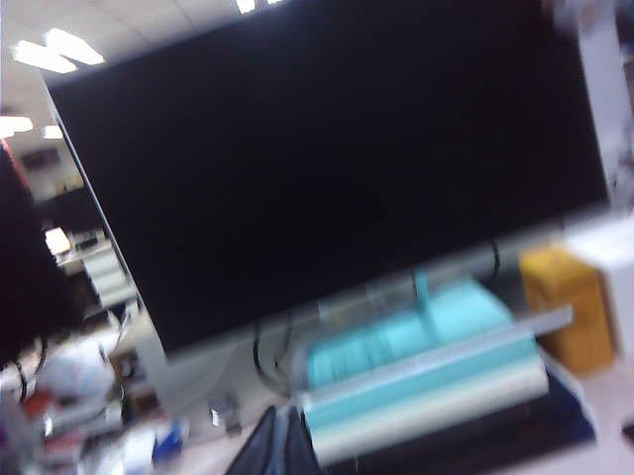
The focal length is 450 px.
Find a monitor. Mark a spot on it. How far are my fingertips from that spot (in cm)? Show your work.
Where the fingertips would meet: at (280, 411), depth ~ 9.6 cm
Monitor: at (326, 168), depth ~ 47.5 cm
Ahead = object depth - fingertip depth = 47.5 - 9.6 = 37.9 cm
Right of the fingertips ~ 1.3 cm
Down from the fingertips ~ -10.8 cm
Distance = sqrt(ahead**2 + right**2 + down**2) = sqrt(37.9**2 + 1.3**2 + (-10.8)**2) = 39.4 cm
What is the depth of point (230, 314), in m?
0.504
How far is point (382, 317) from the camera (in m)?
0.615
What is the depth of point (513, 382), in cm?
46.3
